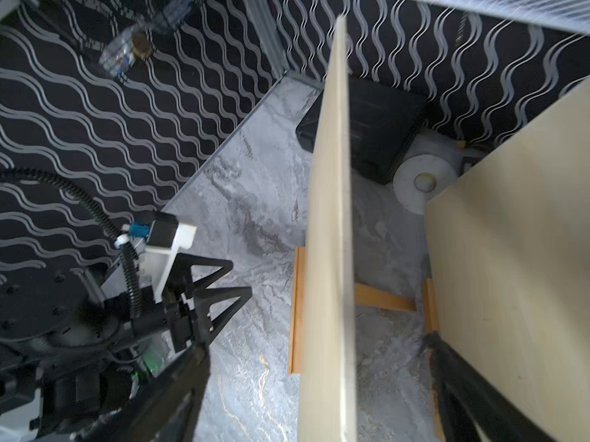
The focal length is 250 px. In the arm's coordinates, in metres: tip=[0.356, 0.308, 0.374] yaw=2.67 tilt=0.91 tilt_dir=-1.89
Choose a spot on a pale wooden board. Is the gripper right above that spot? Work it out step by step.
Pale wooden board: at (556, 231)
Spot straight below the gripper: (362, 344)
Gap right in the image ≈ 0.190 m
Gap up in the image ≈ 0.090 m
Image right, in the arm's axes = (cos(yaw), sin(yaw)) = (cos(2.67), sin(2.67)) = (-0.891, 0.454)
Image up, in the arm's axes = (-sin(yaw), cos(yaw)) = (-0.454, -0.891)
Move = gap right × image right + gap up × image up = 0.190 × (-0.891, 0.454) + 0.090 × (-0.454, -0.891) = (-0.210, 0.006) m
Goal = tip + move = (0.356, 0.308) + (-0.210, 0.006) = (0.146, 0.314) m
Distance to move = √((-0.210)² + 0.006²) = 0.210 m
Lined up (within 0.02 m)? 0.210 ≥ 0.02, so no
